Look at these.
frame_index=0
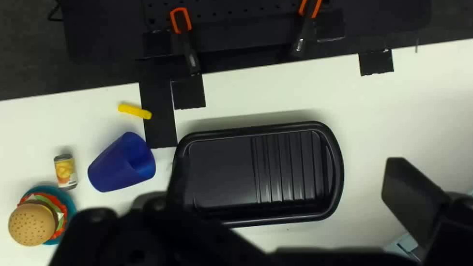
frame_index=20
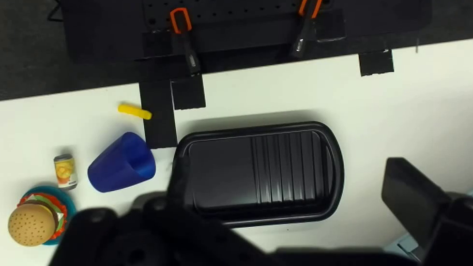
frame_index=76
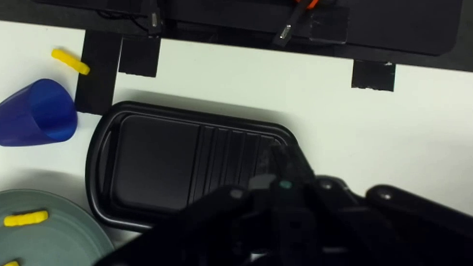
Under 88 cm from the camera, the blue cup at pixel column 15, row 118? Yes.
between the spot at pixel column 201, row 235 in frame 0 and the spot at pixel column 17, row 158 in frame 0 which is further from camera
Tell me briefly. That's the spot at pixel column 17, row 158 in frame 0.
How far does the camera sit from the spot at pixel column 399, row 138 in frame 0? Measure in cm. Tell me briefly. 55.7 cm from the camera.
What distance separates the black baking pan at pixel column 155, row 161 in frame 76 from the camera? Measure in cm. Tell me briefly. Around 43.8 cm.
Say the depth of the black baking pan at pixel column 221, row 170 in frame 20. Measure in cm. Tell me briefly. The black baking pan at pixel column 221, row 170 in frame 20 sits about 56.1 cm away.
